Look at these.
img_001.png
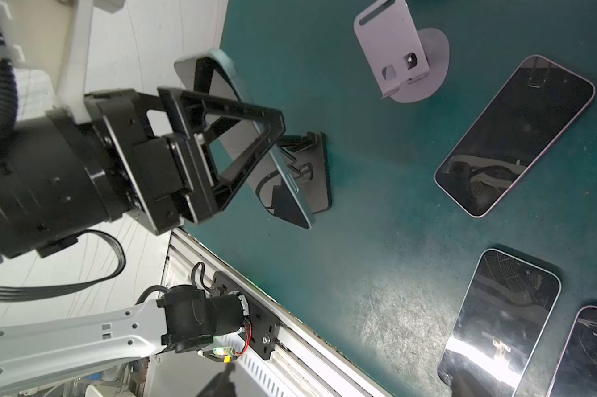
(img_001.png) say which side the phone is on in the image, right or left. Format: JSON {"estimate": "right"}
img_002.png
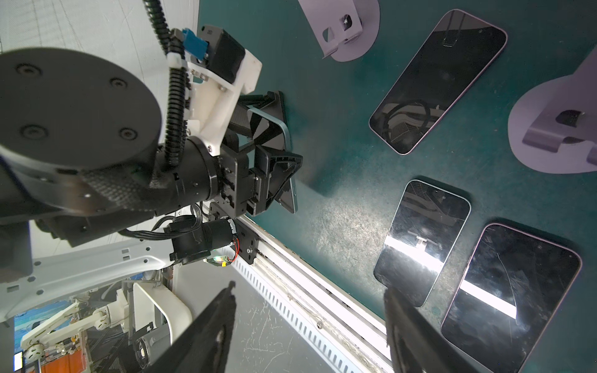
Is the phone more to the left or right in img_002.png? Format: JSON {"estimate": "right"}
